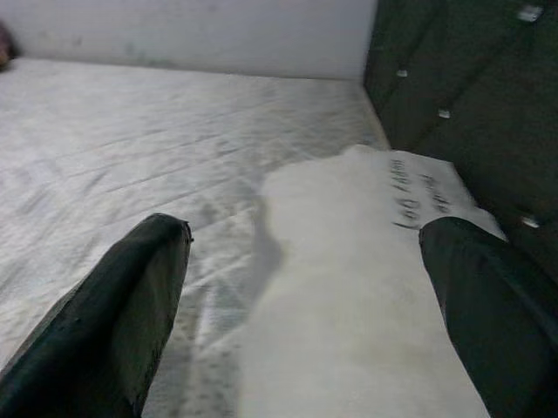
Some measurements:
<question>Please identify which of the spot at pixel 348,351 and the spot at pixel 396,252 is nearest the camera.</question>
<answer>The spot at pixel 348,351</answer>
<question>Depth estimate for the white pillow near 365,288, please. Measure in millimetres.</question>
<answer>329 mm</answer>
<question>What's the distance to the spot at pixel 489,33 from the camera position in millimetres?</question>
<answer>501 mm</answer>
